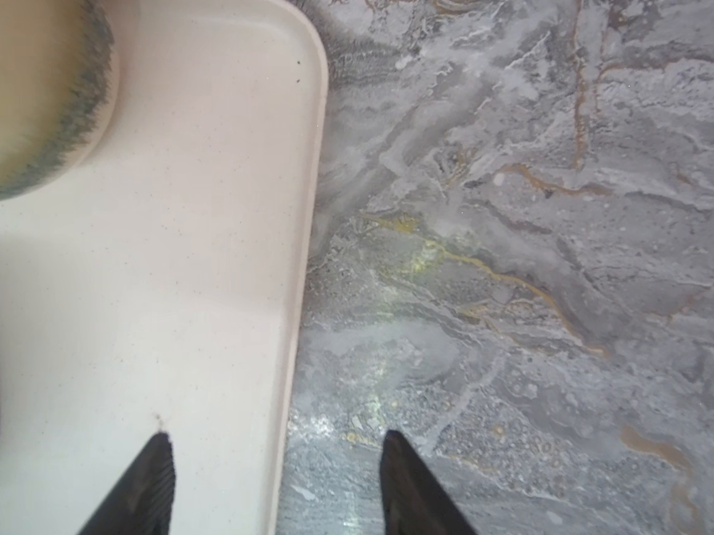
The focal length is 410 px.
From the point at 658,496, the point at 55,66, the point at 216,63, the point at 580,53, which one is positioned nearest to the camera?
the point at 55,66

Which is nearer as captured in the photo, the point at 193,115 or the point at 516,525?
the point at 193,115

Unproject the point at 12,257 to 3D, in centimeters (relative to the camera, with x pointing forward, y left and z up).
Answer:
(16.7, 16.0, 0.4)

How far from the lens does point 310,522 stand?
200 millimetres

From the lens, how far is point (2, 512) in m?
0.18

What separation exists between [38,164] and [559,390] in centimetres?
22.3

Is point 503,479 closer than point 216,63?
No

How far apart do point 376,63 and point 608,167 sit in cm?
10.7

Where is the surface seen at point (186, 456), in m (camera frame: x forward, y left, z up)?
(0.187, 0.078, -0.080)

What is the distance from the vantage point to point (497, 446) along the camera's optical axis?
0.676ft

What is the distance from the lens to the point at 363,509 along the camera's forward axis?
0.20m

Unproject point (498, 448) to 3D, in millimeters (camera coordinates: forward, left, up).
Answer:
(206, -58, -72)

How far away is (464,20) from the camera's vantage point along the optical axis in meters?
0.18

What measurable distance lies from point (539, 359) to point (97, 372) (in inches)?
7.75

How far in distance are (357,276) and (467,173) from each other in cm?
6.4

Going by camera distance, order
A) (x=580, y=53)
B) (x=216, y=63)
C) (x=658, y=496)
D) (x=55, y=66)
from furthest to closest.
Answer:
(x=658, y=496), (x=580, y=53), (x=216, y=63), (x=55, y=66)

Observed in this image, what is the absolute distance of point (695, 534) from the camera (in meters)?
0.22

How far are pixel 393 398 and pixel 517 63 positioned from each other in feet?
0.48

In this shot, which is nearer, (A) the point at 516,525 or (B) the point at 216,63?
(B) the point at 216,63

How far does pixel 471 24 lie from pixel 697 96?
0.318ft

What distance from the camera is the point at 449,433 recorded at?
203mm

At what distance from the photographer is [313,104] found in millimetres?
172

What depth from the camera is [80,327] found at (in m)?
0.17
